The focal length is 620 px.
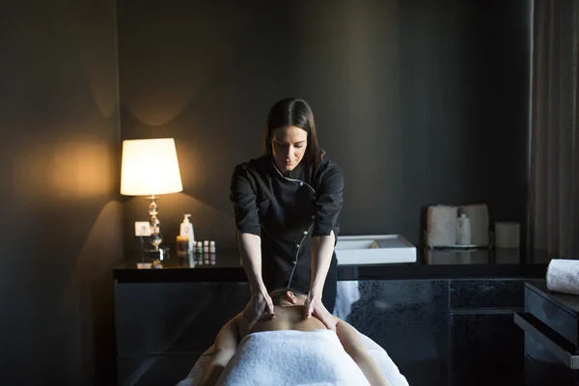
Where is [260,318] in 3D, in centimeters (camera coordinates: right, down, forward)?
(-9, 40, 196)

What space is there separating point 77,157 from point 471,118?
79.8 inches

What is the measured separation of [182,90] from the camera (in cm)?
336

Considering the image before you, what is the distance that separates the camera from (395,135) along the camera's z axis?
3350mm

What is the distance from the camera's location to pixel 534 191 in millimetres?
3209

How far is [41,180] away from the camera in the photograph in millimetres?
2475

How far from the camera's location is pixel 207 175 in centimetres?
339

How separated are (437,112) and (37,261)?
2125mm

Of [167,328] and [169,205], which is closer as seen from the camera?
[167,328]

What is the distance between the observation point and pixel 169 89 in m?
3.37

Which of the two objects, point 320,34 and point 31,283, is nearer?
point 31,283

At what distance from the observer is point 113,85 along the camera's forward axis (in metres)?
3.31

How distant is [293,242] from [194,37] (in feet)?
5.22

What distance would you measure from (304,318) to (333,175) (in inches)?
21.0

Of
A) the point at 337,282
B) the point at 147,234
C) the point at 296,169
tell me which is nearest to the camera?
the point at 296,169

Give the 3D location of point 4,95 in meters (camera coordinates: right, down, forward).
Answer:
(-1.02, -0.35, 2.20)

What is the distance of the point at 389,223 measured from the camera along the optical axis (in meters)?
3.39

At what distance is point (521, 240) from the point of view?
11.0 ft

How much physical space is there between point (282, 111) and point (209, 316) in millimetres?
1218

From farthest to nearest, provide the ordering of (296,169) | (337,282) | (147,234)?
(147,234) → (337,282) → (296,169)

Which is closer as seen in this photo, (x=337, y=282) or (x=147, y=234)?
(x=337, y=282)

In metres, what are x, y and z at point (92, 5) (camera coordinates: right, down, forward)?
(-0.96, -0.92, 3.02)

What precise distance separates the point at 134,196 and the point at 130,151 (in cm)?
43
